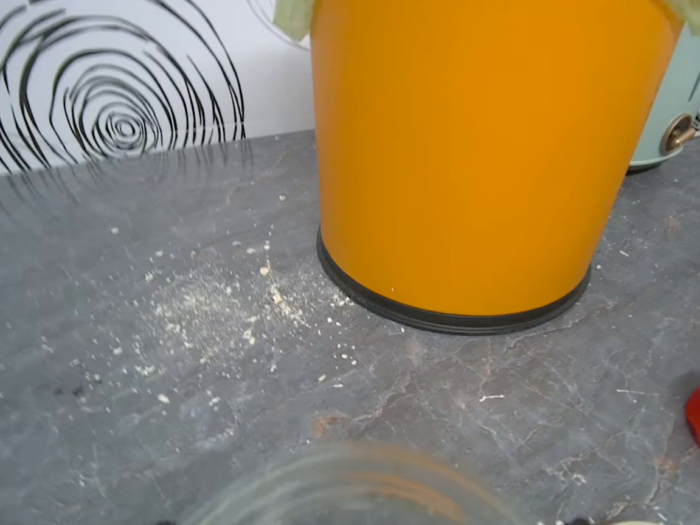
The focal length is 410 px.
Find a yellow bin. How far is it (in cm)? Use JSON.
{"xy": [492, 48], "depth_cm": 18.2}
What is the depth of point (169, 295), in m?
0.307
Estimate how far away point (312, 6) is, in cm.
22.1
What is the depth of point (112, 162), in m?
0.480
